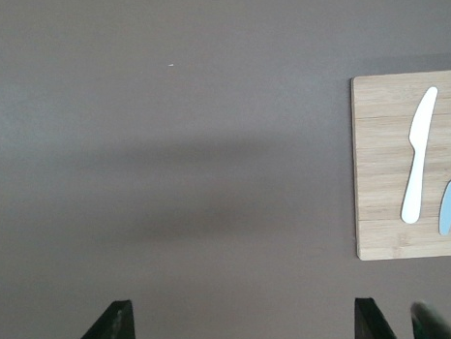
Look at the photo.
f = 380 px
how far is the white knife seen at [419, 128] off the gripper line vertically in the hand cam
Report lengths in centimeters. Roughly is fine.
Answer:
Up 7 cm.
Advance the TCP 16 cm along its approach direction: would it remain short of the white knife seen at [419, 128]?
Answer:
Yes.
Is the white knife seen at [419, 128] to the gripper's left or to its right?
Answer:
Right.
